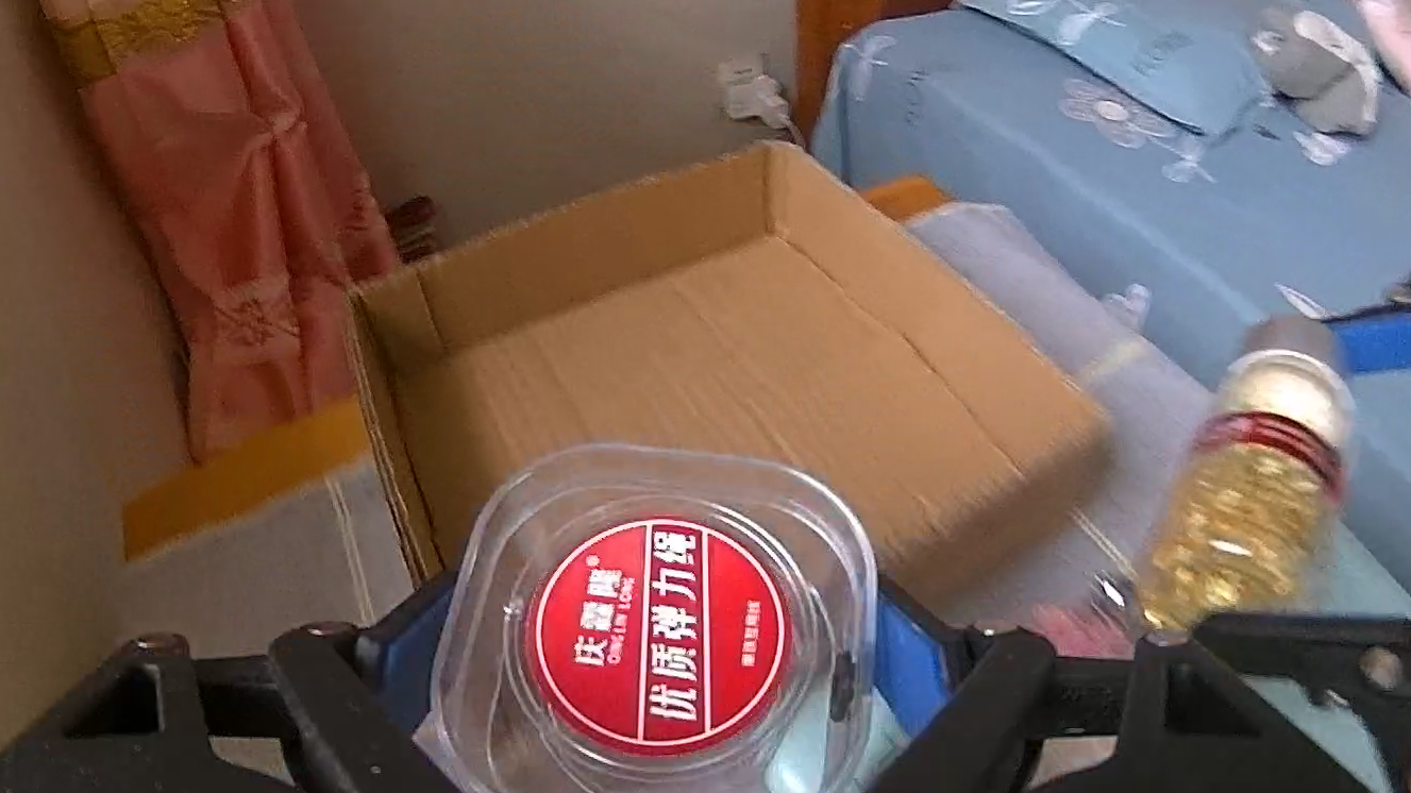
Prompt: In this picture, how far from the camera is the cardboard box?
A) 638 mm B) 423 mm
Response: B

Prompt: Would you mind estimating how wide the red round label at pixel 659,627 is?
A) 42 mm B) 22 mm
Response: A

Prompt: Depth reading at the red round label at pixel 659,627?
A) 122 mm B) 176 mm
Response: A

